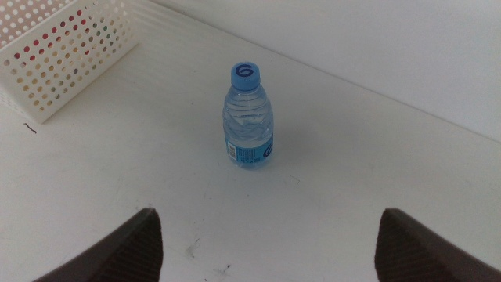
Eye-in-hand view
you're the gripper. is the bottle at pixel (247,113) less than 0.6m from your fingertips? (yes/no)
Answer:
Yes
